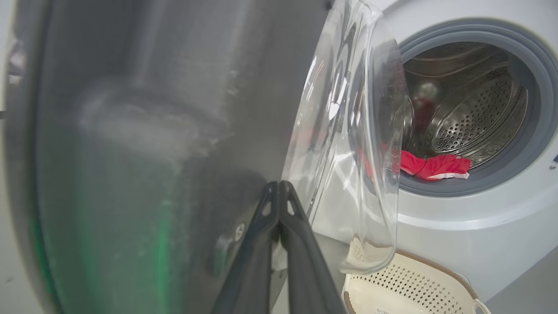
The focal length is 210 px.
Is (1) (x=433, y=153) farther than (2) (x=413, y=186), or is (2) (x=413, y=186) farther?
(1) (x=433, y=153)

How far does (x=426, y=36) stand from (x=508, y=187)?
1.062 ft

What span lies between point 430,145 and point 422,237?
366mm

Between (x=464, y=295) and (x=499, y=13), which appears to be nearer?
(x=499, y=13)

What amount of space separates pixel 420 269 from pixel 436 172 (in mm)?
240

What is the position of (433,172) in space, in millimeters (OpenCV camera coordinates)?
(354, 50, 480)

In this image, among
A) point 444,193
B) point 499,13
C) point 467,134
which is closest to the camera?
point 499,13

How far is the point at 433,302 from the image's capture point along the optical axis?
497 millimetres

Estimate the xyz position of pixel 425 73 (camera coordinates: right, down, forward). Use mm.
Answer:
(454, -238, 645)

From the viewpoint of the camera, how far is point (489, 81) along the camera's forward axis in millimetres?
571

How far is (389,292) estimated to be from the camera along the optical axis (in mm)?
546

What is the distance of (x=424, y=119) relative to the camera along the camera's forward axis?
2.296ft

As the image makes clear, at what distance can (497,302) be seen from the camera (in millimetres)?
455

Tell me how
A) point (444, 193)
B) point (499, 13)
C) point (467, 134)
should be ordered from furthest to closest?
point (467, 134)
point (444, 193)
point (499, 13)

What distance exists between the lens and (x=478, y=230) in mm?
422

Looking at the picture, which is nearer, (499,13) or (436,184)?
(499,13)

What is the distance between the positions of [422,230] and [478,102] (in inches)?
17.16

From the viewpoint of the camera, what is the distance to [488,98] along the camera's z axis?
0.589 meters

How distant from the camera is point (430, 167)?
49.0 cm

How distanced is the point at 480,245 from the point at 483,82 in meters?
0.449

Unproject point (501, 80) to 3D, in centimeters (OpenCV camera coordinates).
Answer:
(61.9, -19.7, 56.0)

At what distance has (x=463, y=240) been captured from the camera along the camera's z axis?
443 millimetres

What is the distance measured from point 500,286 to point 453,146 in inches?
16.12
